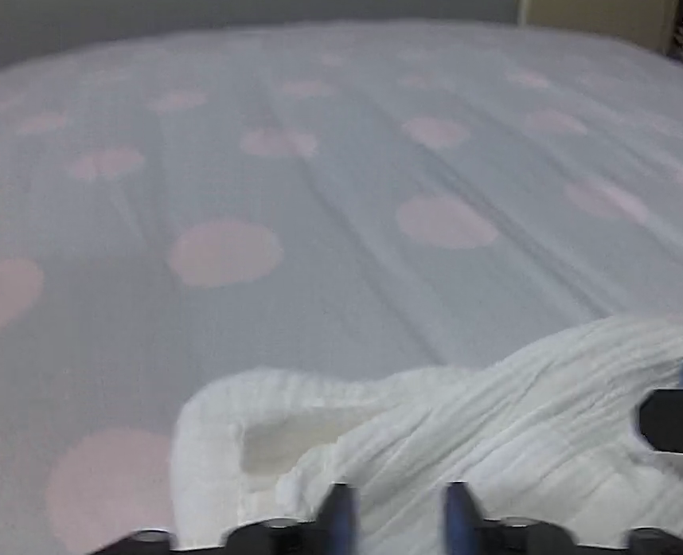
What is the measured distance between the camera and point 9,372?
268 mm

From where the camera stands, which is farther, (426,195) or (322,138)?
(322,138)

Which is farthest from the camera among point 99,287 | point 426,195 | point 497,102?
point 497,102

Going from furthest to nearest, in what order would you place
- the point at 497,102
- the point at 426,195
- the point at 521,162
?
the point at 497,102 > the point at 521,162 > the point at 426,195

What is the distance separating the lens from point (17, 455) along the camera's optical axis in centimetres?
22.4

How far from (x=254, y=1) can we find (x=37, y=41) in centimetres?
66.3

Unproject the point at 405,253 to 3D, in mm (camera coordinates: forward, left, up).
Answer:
(357, -38, 14)

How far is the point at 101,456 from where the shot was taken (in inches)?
8.87

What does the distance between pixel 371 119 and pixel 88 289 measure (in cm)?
34.2

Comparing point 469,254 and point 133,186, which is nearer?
point 469,254

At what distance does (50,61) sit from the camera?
0.933m

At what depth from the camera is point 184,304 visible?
313mm

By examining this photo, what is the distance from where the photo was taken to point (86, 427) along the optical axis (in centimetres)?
23.8

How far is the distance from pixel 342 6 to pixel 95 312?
66.90 inches

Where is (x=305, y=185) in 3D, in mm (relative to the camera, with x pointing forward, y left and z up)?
(439, 27, 68)

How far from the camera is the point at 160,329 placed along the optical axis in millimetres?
295

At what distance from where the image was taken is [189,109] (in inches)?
23.88

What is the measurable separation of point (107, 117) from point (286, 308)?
1.374ft

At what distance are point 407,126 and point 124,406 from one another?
398 mm

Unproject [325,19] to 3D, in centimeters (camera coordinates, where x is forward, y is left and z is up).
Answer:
(176.7, 6.3, 81.4)

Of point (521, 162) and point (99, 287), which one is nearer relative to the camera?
point (99, 287)

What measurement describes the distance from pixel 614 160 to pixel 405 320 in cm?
34.2

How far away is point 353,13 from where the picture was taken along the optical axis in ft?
5.840
